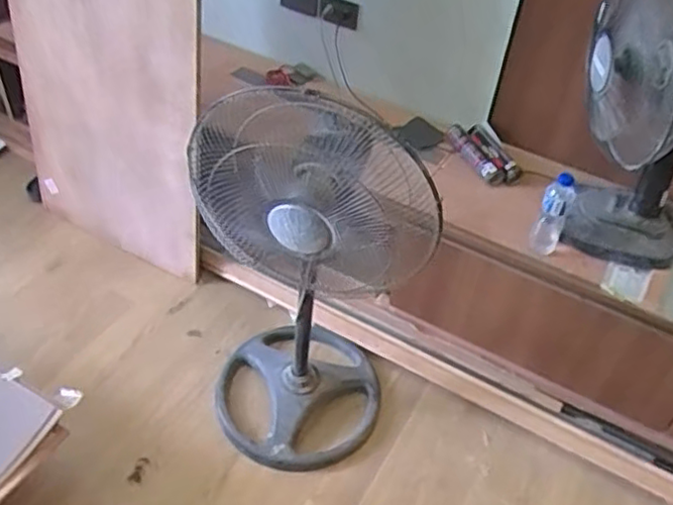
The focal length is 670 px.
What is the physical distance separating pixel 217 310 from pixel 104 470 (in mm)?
514

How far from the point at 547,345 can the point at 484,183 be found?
0.424m

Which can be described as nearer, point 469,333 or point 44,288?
point 469,333

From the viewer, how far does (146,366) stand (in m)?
1.705

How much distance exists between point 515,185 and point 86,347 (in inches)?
45.88

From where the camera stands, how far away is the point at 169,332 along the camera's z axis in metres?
1.778

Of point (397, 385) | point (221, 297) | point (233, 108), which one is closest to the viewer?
point (233, 108)

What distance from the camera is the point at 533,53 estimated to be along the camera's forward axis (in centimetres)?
169.0

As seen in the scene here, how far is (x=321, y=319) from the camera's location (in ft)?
5.750

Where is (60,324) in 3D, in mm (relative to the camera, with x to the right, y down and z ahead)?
(-739, 193, 1778)

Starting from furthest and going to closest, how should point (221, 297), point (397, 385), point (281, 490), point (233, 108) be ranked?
point (221, 297)
point (397, 385)
point (281, 490)
point (233, 108)

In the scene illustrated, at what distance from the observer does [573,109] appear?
68.82 inches

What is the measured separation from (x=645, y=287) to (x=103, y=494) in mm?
1254

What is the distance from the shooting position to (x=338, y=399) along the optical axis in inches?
64.13

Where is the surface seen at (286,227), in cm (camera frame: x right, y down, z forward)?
(-7.9, -3.9, 104.0)

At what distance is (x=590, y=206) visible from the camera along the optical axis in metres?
1.530

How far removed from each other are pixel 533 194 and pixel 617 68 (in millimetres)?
392

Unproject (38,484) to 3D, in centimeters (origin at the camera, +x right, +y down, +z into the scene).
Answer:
(-64.9, 50.5, 145.0)

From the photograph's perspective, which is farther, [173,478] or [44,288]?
[44,288]

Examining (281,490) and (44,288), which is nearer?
(281,490)

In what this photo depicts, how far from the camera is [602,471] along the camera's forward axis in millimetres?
1509

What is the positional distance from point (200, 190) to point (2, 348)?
0.885 m

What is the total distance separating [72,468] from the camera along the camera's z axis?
58.29 inches
